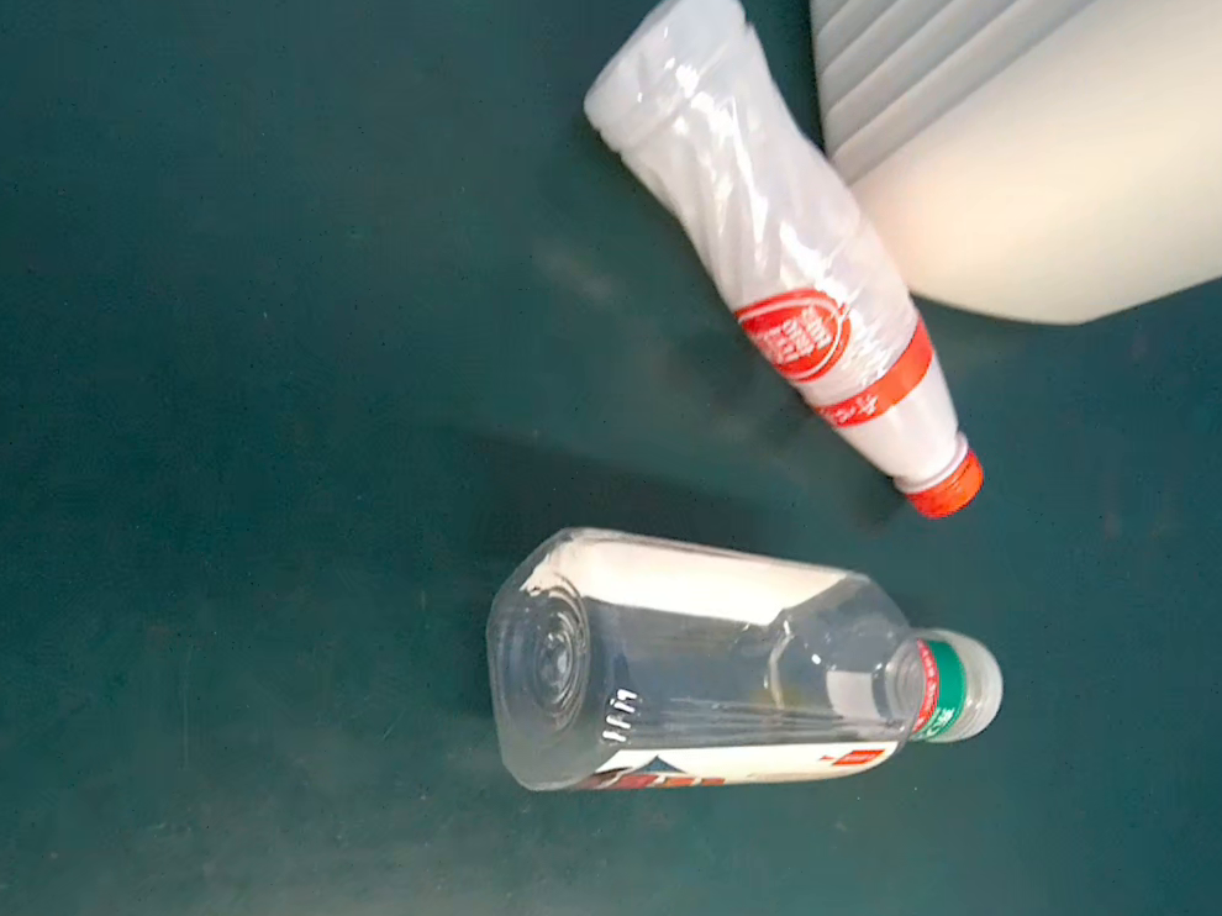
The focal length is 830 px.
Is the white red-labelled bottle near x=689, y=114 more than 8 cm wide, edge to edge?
no
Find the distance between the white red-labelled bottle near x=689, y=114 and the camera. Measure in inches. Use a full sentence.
Along the camera's viewing axis, the white red-labelled bottle near x=689, y=114 is 9.9 in out.
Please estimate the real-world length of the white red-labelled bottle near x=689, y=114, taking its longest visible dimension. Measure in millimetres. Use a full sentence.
Along its longest axis, the white red-labelled bottle near x=689, y=114 measures 203 mm.
